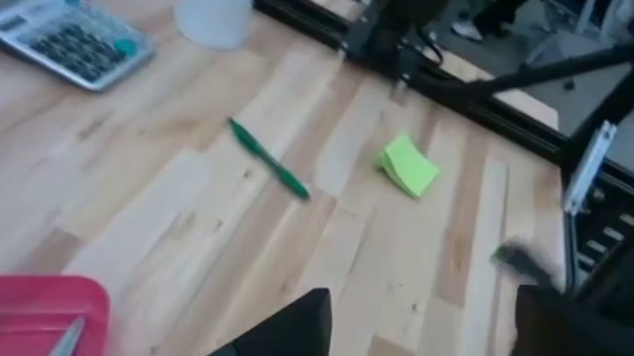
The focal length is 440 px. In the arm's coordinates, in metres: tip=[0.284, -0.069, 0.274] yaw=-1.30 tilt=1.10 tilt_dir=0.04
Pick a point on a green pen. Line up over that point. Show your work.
Green pen: pixel (267, 157)
Spot straight below the gripper: below the image
Offset right in the image ≈ -0.035 m
Offset up in the image ≈ 0.336 m
Image right, in the arm's axes = (cos(yaw), sin(yaw)) = (cos(-1.30), sin(-1.30)) = (0.267, -0.964)
Image up, in the arm's axes = (-sin(yaw), cos(yaw)) = (0.964, 0.267)
Move = offset right × image right + offset up × image up = -0.035 × (0.267, -0.964) + 0.336 × (0.964, 0.267) = (0.315, 0.123) m
Goal = tip + move = (0.284, -0.069) + (0.315, 0.123) = (0.599, 0.054) m
Distance to move = √(0.315² + 0.123²) = 0.338 m
Lined up before moving (within 0.02 m)? 0.338 ≥ 0.02, so no
